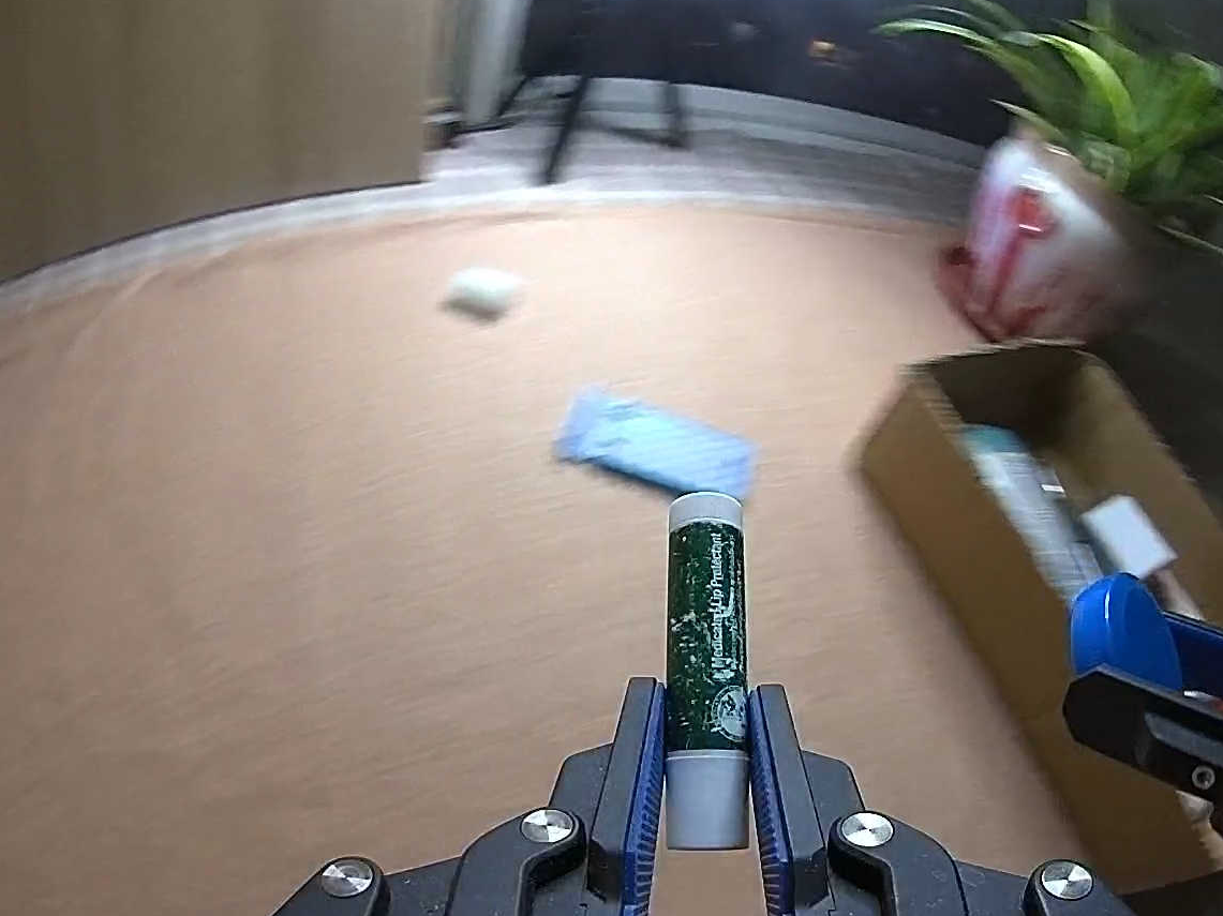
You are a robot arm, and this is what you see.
Q1. Would the centre of the photo get closer to the tin at (1125, 632) if the tin at (1125, 632) were nudged slightly rightward?
A1. No.

Q2. Say someone nudges the box at (959, 481) straight toward the middle of the picture. Would it slide right or left?
A2. Left.

Q3. Does hugging the left side of the frame give less or more clearance from the box at (959, 481) than hugging the right side?
A3. More.

Q4. Would someone who claims the tin at (1125, 632) lies right of the image centre be mistaken?
A4. No.

